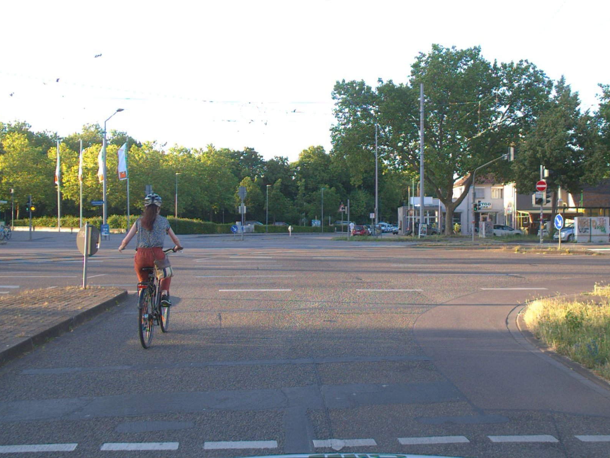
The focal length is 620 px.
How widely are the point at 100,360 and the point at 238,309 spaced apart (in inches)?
156

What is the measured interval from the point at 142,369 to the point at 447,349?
3644mm

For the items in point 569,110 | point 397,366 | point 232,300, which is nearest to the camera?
point 397,366

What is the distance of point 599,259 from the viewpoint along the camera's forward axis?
2154cm

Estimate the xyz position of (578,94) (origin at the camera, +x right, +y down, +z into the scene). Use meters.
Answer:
(21.59, -10.10, 47.88)

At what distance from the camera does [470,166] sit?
1991 inches

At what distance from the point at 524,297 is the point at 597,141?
51.4 m

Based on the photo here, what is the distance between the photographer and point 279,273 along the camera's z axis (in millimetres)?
16798

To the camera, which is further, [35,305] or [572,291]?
[572,291]

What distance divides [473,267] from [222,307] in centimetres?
1051

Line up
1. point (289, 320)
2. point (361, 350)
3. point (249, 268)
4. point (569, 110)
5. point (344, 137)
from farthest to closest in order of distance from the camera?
point (344, 137), point (569, 110), point (249, 268), point (289, 320), point (361, 350)

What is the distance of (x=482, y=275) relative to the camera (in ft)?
54.2

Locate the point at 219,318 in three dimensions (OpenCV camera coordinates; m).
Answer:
(-1.34, 1.34, 9.74)

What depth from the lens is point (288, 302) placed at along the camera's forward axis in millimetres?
11509

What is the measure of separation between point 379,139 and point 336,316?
4493 cm

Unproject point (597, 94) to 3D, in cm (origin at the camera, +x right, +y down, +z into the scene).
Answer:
(2986, -1306, 6179)

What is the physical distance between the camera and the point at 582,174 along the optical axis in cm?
4829

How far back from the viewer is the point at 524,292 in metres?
13.3

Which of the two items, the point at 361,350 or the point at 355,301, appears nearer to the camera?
the point at 361,350

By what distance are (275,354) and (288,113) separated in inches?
814

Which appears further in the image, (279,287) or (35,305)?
(279,287)

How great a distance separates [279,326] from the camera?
350 inches

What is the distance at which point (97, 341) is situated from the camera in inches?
305
